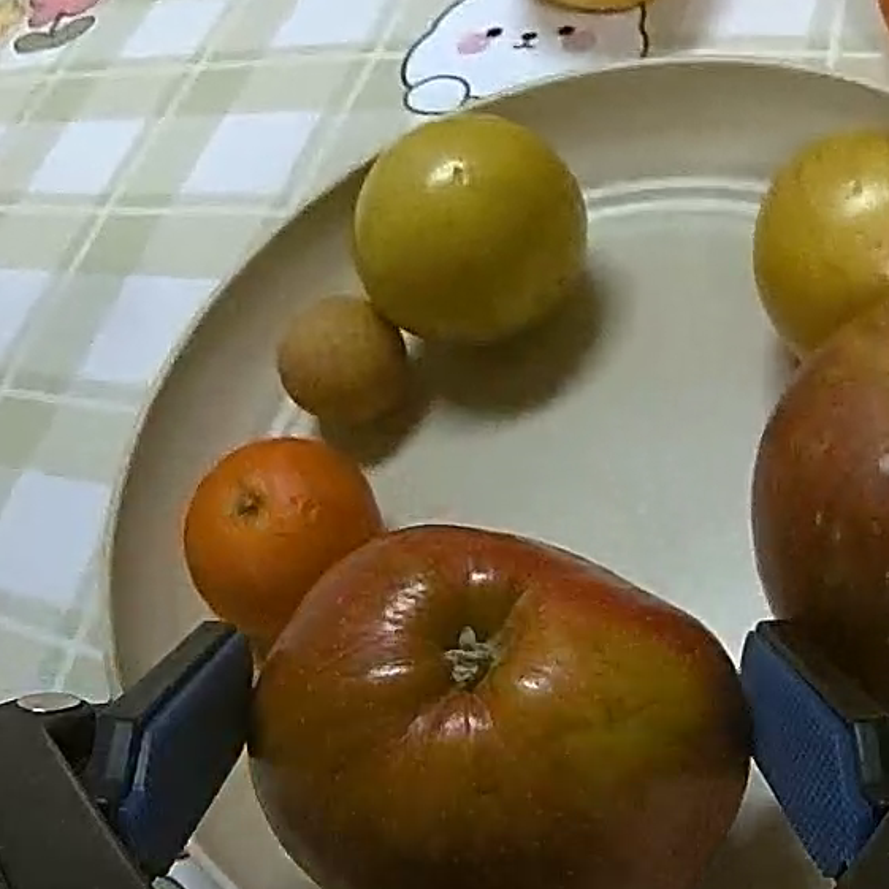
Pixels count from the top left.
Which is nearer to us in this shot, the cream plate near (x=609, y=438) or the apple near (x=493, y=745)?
The apple.
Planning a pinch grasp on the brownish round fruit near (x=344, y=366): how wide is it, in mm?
27 mm.
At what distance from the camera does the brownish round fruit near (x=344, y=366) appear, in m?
0.236 m.
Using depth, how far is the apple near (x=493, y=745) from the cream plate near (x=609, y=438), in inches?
4.7 in.
